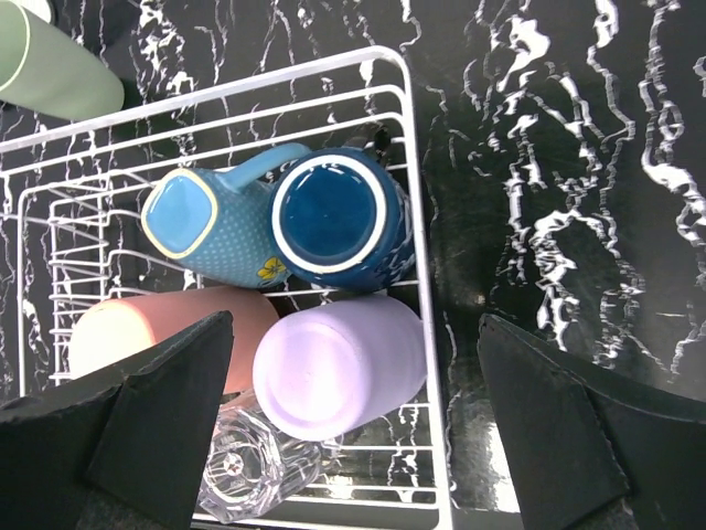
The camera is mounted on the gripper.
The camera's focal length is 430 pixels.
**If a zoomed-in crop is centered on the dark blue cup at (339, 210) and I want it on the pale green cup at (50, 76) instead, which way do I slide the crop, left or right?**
left

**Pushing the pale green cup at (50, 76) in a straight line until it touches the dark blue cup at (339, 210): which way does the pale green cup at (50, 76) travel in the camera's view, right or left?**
right

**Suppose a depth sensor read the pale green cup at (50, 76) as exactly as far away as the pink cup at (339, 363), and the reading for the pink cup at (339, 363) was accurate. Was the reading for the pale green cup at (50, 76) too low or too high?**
too low

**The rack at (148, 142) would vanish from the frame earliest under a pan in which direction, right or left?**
right

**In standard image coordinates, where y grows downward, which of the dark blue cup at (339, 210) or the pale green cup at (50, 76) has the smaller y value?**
the pale green cup

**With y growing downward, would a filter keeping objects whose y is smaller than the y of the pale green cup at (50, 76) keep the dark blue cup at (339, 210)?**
no

